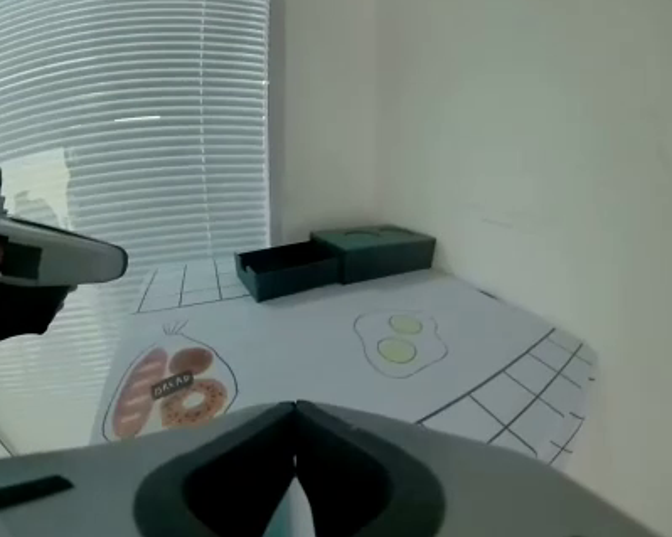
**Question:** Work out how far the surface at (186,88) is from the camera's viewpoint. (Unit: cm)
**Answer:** Maybe 43.8 centimeters.

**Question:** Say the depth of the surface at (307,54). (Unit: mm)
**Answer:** It's 510 millimeters away.

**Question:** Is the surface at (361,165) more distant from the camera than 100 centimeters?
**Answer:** no

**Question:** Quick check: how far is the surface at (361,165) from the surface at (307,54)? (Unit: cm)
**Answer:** It comes to 31.0 centimeters.

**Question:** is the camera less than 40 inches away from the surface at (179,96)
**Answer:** yes

